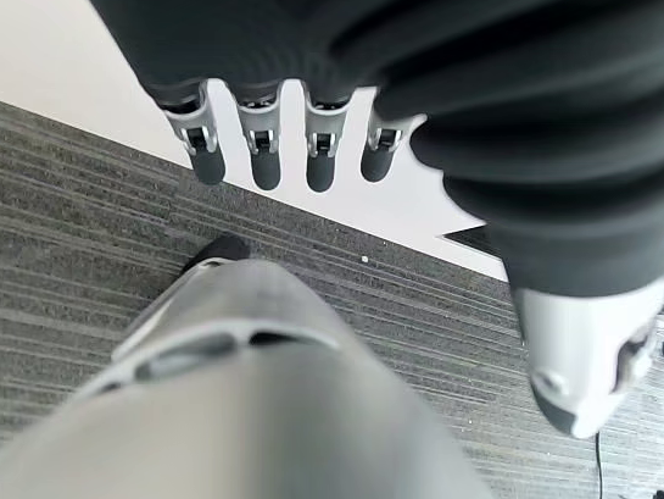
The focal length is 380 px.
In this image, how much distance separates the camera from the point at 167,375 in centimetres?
9.9

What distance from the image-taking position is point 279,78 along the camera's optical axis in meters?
0.075

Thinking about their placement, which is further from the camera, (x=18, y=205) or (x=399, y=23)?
(x=18, y=205)

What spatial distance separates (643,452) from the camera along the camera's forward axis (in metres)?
0.972

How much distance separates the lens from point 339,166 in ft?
1.532

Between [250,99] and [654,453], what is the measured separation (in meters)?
1.365

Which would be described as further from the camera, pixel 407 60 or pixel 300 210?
pixel 300 210

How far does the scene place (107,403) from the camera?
0.110m

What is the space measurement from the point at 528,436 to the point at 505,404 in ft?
0.322

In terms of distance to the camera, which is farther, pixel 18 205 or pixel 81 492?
pixel 18 205

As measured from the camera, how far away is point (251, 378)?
3.70 inches

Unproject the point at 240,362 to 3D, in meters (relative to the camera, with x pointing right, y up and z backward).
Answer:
(-0.024, -0.030, -0.100)

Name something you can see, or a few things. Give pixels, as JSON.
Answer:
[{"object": "grey striped floor", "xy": [34, 236]}]

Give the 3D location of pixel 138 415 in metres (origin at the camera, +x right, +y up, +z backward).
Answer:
(-0.055, -0.047, -0.104)

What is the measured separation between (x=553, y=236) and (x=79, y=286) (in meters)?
0.584

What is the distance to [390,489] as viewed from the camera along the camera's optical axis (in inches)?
3.10

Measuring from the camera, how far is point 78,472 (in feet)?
0.281

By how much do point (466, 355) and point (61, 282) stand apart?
2.318ft
